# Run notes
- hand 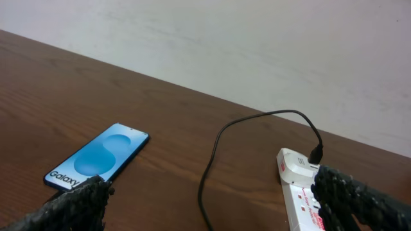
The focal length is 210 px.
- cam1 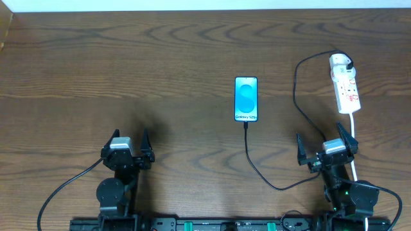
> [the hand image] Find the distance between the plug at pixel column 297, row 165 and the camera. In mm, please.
329 millimetres.
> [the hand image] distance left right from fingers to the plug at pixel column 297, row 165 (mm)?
Right 147 millimetres.
